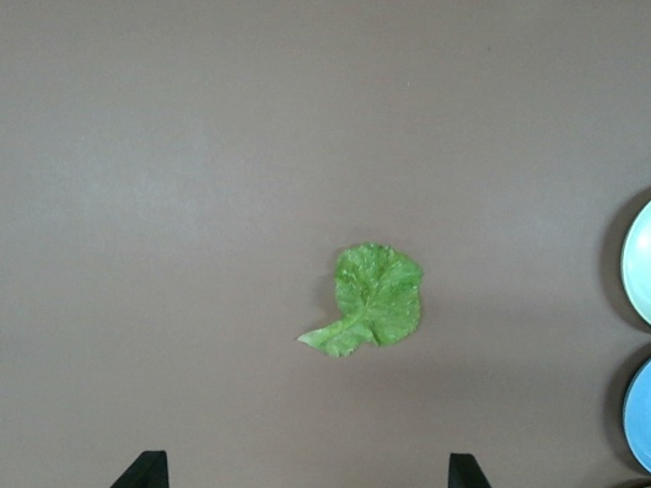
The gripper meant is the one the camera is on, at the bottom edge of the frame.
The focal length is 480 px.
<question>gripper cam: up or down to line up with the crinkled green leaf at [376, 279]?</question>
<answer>up</answer>
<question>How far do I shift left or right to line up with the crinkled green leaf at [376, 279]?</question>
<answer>right: 2 inches</answer>
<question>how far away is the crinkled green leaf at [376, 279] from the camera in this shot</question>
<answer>around 23 inches</answer>
